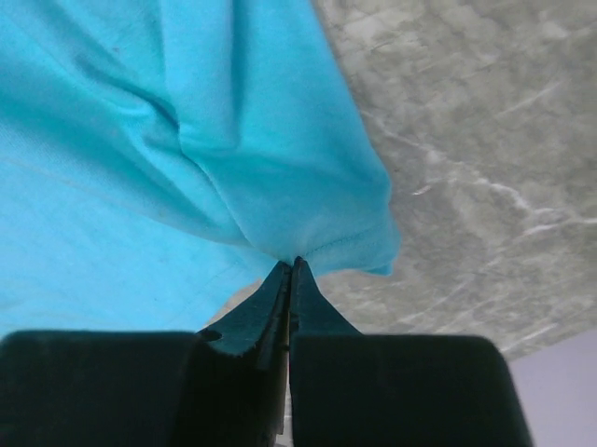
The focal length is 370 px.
Report the depth value at point [270, 51]. I need it in m. 0.132
Say the depth of point [402, 206]. I need it in m. 0.196
What's the depth of point [255, 96] in this frame in m? 0.141
How far is point [124, 242] from where the picture was taken in m? 0.182
I'm trying to figure out how much farther back point [177, 325] is than point [105, 169]. Any idea in m? 0.090
From this vantage point, how far off is point [345, 117] in m? 0.152
